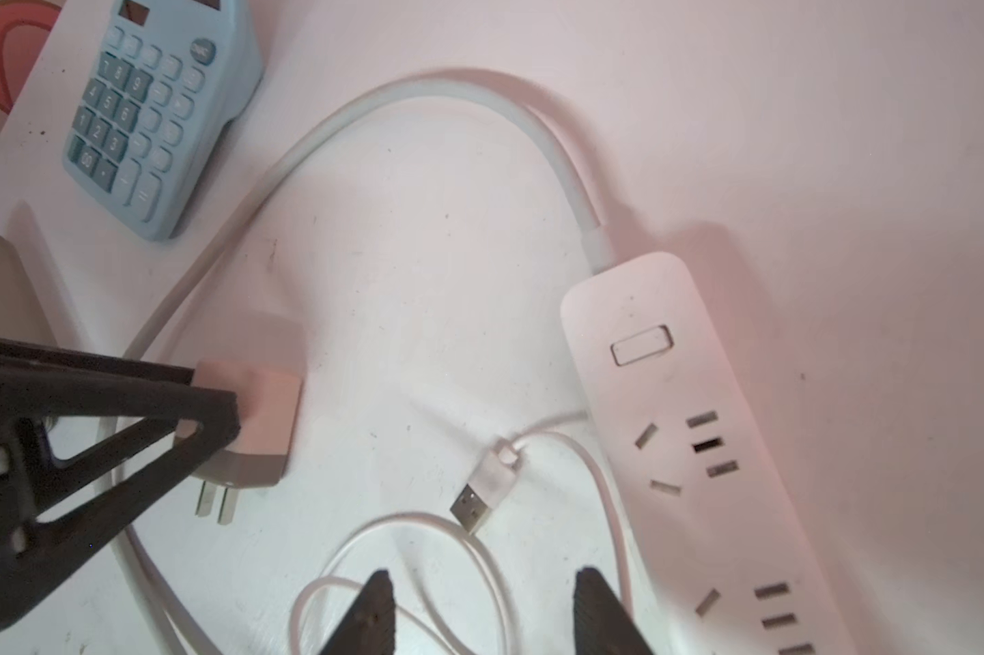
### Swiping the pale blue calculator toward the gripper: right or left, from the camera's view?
Right

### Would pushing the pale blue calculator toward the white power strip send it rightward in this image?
Yes

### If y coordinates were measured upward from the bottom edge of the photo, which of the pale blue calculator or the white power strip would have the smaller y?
The white power strip

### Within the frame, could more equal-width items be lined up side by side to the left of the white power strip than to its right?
Yes

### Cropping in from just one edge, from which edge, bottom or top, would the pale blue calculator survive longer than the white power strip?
Bottom

